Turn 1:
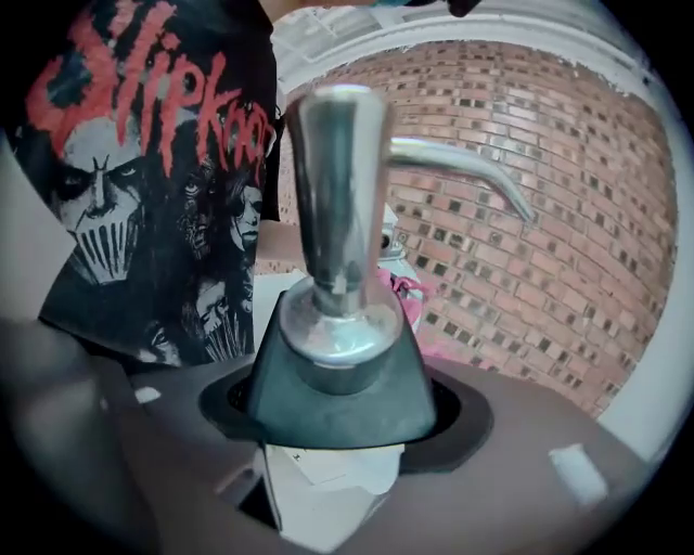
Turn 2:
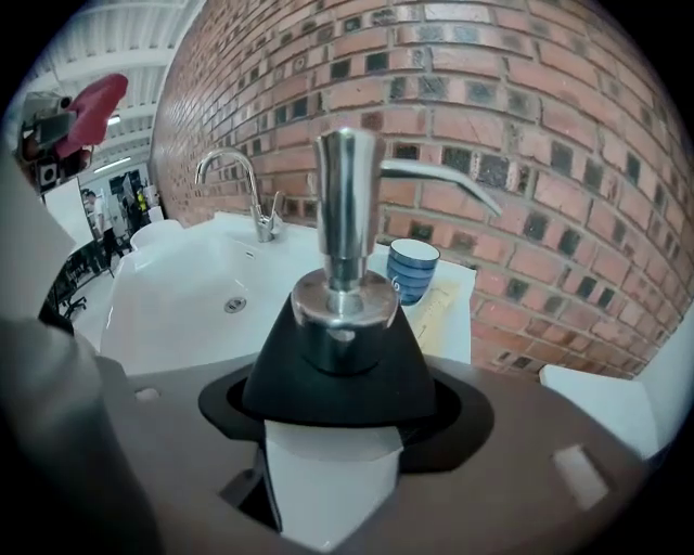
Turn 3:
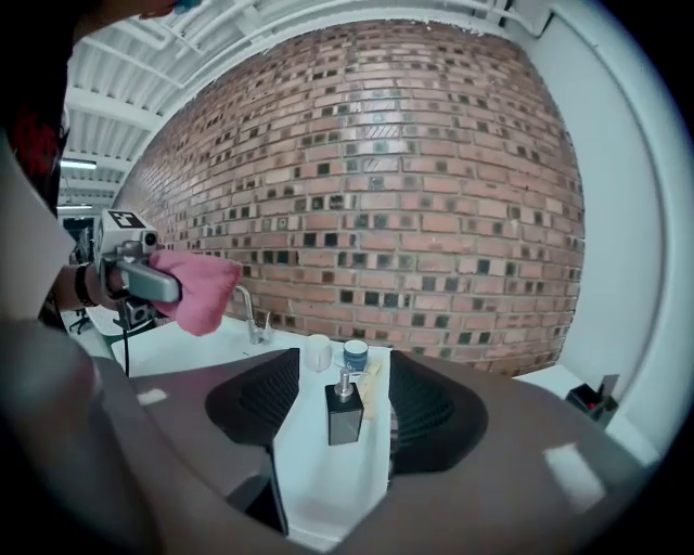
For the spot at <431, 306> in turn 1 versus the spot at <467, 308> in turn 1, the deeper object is the spot at <431, 306> in turn 1.
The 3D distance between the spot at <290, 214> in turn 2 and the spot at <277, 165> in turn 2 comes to 0.146 meters.
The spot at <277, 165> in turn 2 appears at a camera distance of 0.390 meters.
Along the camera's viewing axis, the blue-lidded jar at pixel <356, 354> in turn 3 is 0.452 meters out.
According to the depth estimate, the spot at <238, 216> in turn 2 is 0.569 meters from the camera.
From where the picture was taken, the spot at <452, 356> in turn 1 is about 0.536 meters away.
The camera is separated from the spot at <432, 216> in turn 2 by 0.267 meters.
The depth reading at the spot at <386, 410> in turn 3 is 0.337 meters.
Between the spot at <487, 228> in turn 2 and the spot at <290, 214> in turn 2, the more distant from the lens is the spot at <290, 214> in turn 2.
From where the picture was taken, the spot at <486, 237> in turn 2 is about 0.230 meters away.
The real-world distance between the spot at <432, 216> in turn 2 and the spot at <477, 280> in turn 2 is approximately 0.157 meters.
